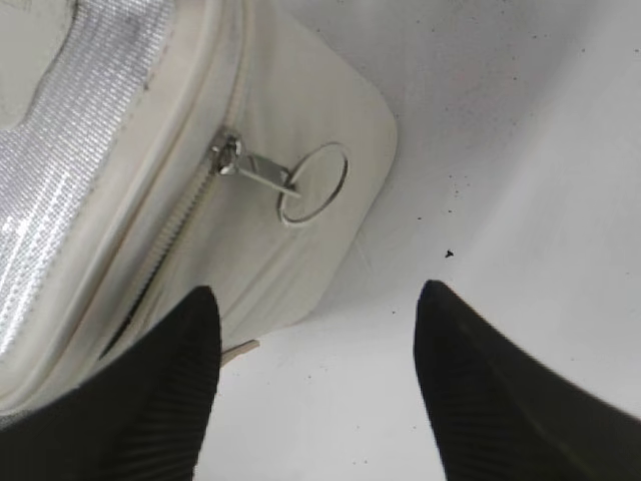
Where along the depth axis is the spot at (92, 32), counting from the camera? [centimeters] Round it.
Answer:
The camera is 12 cm from the spot at (92, 32).
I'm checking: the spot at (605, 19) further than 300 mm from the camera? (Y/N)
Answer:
N.
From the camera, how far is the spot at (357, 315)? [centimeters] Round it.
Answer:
Around 22 cm.
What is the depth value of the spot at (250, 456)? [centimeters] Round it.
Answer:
The spot at (250, 456) sits about 24 cm away.
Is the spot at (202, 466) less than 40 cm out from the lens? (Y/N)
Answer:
Y.
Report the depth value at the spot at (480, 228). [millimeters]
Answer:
It's about 201 mm away.
